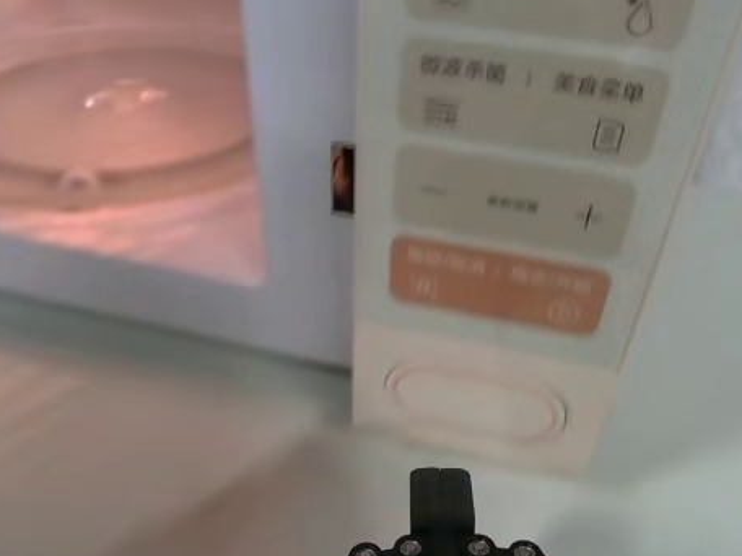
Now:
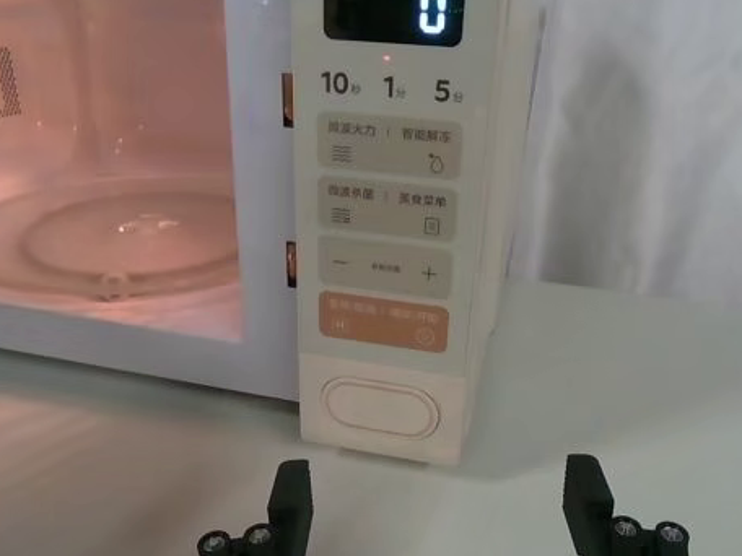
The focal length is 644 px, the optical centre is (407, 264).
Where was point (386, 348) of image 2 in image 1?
[496, 325]
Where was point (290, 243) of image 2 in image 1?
[343, 147]
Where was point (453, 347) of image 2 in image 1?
[608, 328]
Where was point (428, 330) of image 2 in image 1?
[571, 303]
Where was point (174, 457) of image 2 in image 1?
[174, 447]
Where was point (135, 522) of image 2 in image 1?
out of view
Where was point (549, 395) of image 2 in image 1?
[675, 347]
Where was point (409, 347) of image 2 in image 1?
[534, 324]
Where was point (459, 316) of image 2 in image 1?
[628, 285]
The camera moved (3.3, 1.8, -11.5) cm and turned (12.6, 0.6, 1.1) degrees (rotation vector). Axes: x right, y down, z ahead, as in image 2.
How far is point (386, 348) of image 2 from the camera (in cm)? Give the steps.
In image 1: (496, 325)
Lens distortion: small
Corrected for the turn = (496, 325) rotated by (-12.6, -0.6, -1.1) degrees = (496, 471)
Disparity in y = 471 - 348 = 123 px
Pixels from centre = 471 - 264 = 207 px
Depth = (focal length * move down - pixels from centre * move ahead) / disparity = (644 * 1.8 - 207 * (-11.5)) / 123 = (1159.2 - (-2380.5)) / 123 = 3539.7 / 123 = 28.8 cm
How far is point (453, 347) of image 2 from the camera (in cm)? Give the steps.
In image 1: (608, 328)
Lens distortion: small
Corrected for the turn = (608, 328) rotated by (-12.6, -0.6, -1.1) degrees = (613, 472)
Disparity in x = 613 - 453 = 160 px
Pixels from centre = 613 - 407 = 206 px
Depth = (focal length * move right - pixels from centre * move ahead) / disparity = (644 * 3.3 - 206 * (-11.5)) / 160 = (2125.2 - (-2369)) / 160 = 4494.2 / 160 = 28.1 cm
